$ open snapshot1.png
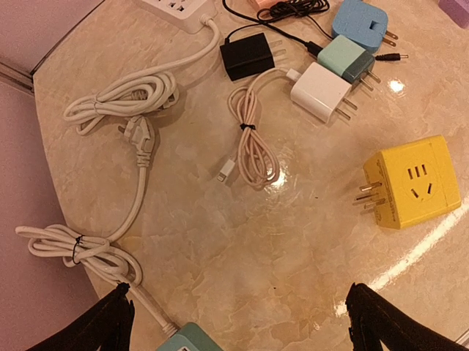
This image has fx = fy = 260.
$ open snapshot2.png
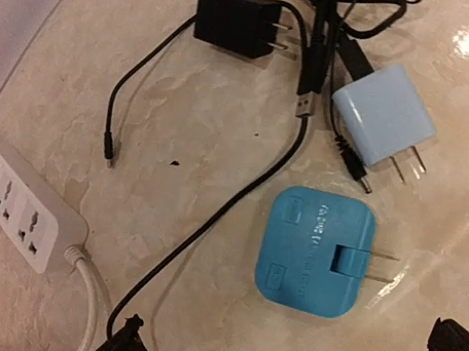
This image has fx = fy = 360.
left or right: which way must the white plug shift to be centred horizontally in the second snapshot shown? right
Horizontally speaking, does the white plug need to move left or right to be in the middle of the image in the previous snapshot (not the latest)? left
